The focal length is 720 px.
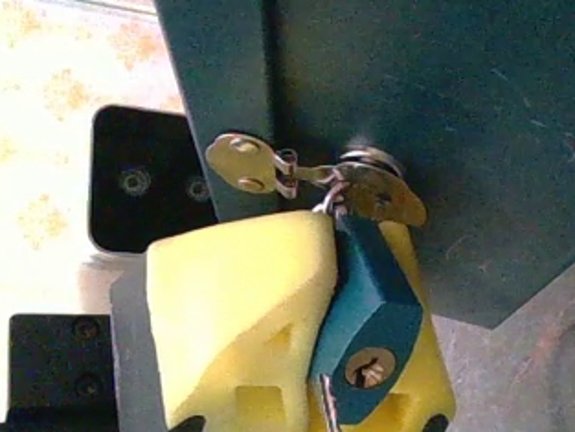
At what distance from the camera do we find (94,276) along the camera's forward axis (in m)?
0.203

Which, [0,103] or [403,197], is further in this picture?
[0,103]

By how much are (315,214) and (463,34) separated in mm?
41

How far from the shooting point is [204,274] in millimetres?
124

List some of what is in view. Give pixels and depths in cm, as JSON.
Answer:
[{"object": "blue padlock", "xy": [368, 315], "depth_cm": 10.6}]

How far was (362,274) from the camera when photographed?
0.110 m

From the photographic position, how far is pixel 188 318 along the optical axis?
122 millimetres

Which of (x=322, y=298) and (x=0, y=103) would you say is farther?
(x=0, y=103)

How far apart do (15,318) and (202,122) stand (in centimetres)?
8.2

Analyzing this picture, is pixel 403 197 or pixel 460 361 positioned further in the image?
pixel 460 361

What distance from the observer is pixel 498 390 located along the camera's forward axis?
0.240 metres

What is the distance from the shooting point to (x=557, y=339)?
0.205 metres

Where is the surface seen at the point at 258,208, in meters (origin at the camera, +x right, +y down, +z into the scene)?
(-0.005, -0.001, 0.145)

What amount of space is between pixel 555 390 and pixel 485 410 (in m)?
0.051

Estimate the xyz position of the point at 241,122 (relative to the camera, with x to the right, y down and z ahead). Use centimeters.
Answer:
(-0.7, -1.5, 11.9)

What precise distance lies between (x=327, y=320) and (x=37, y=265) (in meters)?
0.715

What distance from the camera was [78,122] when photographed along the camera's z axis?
2.660 feet

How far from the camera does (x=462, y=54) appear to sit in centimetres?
9.2
